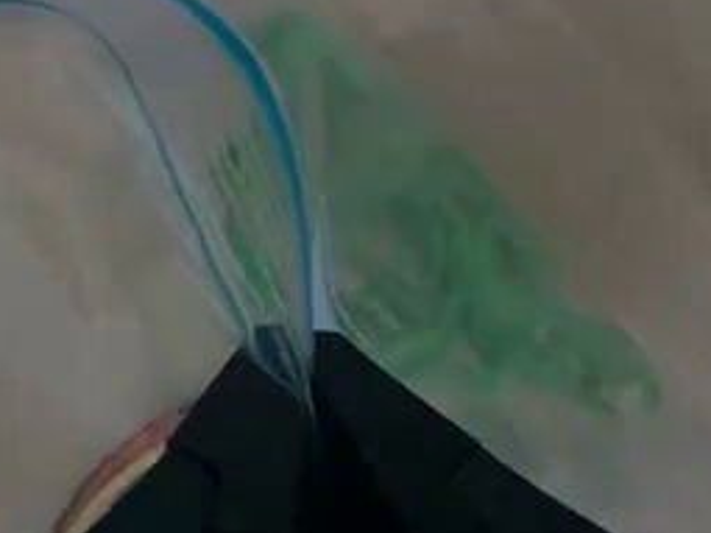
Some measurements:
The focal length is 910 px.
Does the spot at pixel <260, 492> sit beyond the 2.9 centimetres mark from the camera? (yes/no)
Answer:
Yes.
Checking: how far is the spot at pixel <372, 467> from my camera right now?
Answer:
Approximately 0.071 metres.
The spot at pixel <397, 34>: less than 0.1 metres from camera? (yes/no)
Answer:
No.
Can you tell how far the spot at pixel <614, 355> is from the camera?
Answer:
0.262 metres, roughly.
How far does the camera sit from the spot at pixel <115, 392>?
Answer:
About 0.290 metres.
